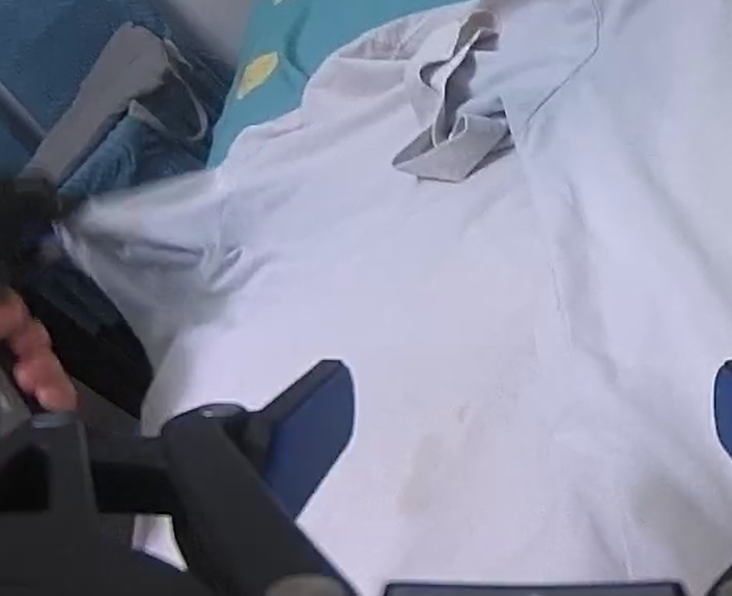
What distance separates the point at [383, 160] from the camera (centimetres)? 47.3 centimetres.
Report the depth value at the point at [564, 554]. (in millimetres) 247 millimetres.
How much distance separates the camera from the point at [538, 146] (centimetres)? 35.1 centimetres.
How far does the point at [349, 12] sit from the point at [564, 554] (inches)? 24.5 inches.
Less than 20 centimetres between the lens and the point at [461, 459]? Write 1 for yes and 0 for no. 0
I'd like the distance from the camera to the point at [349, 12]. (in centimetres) 74.0 centimetres.
